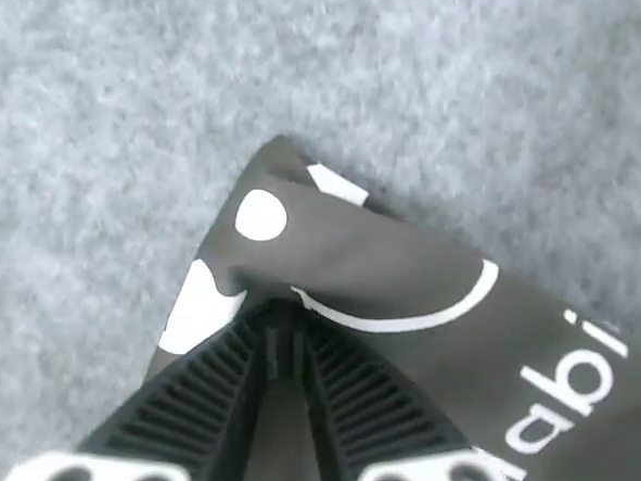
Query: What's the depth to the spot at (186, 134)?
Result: It's 11.7 cm away.
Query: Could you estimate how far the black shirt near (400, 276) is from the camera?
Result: I'd say 11.6 cm.
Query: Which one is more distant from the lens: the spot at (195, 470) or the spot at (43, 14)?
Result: The more distant is the spot at (43, 14).
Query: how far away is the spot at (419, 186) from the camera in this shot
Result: About 12.2 cm.
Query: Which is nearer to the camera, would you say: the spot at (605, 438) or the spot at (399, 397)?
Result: the spot at (399, 397)
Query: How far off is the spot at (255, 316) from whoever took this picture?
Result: Roughly 11.8 cm.
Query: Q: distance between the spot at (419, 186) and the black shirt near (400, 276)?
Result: The distance is about 2.3 cm.
